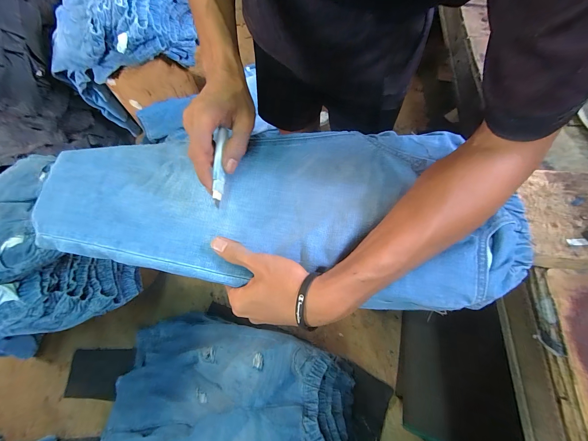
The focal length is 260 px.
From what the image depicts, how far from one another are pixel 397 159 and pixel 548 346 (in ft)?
0.886

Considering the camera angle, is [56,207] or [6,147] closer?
[56,207]

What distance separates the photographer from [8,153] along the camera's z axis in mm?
1184

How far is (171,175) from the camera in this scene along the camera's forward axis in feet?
1.127

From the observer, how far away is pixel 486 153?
25.7 cm

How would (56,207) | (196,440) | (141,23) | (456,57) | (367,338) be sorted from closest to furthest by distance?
(56,207), (456,57), (196,440), (141,23), (367,338)

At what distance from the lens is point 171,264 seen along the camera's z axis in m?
0.297

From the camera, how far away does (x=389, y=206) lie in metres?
0.316

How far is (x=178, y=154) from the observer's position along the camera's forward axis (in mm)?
356

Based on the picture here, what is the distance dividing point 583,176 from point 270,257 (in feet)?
1.361

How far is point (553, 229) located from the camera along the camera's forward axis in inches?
12.47

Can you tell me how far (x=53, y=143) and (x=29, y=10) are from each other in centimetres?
50.0

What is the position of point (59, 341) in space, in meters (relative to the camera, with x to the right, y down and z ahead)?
(-0.892, 0.461, 1.005)

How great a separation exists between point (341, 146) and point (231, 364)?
0.709 m

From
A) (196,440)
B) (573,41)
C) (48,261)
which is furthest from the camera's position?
(196,440)

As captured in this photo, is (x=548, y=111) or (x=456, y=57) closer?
(x=548, y=111)

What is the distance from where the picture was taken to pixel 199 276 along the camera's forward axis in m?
0.293

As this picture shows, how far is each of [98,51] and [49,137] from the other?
0.564 meters

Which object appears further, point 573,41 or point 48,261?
point 48,261

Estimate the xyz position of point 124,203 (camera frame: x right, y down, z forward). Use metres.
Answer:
(-0.209, -0.021, 0.326)

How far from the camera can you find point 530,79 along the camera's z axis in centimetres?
20.6

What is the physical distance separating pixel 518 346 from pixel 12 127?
1.693m

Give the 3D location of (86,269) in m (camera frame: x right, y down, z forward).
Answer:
(-0.530, 0.125, 0.674)
